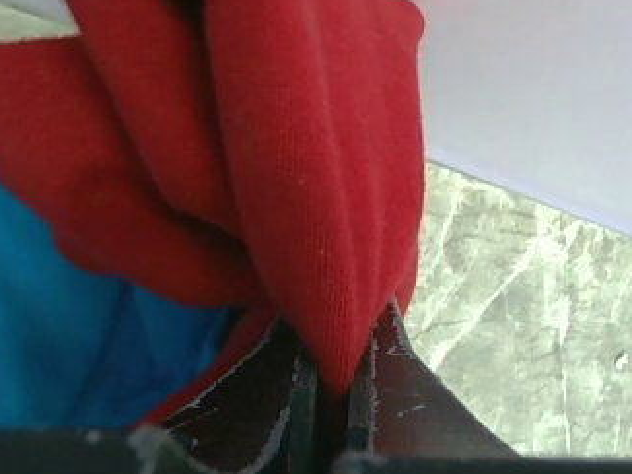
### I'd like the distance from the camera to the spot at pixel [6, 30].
Close to 36.4 cm.

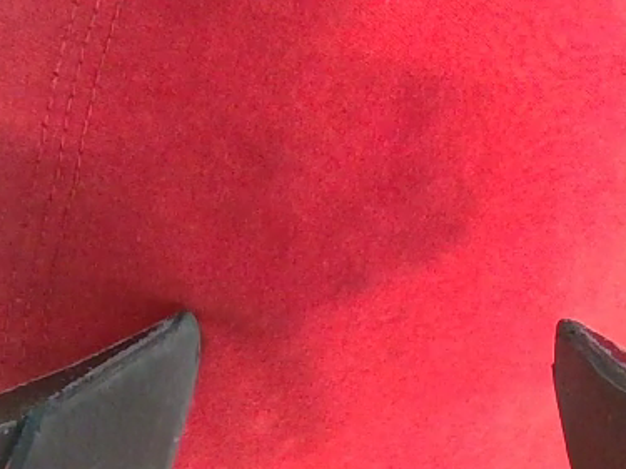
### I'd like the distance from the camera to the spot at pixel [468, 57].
Close to 15.9 cm.

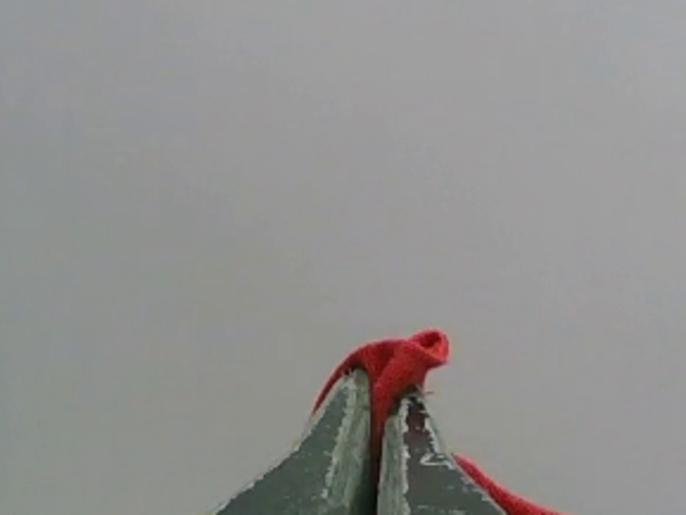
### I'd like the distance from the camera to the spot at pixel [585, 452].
Close to 83.1 cm.

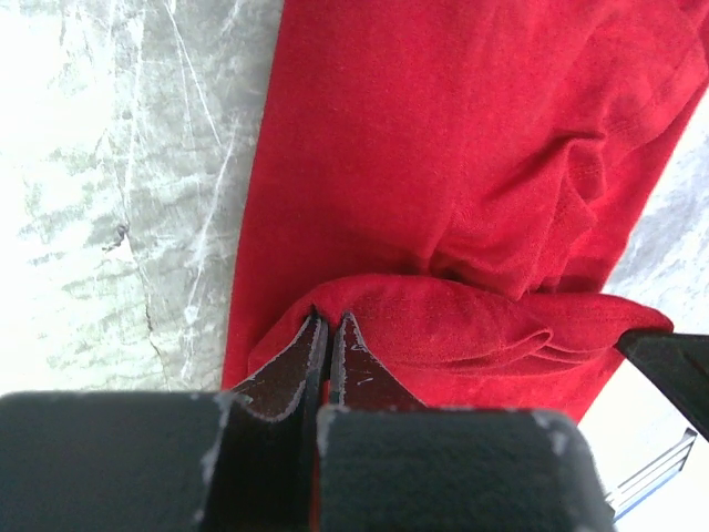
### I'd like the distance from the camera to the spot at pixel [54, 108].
Close to 12.1 cm.

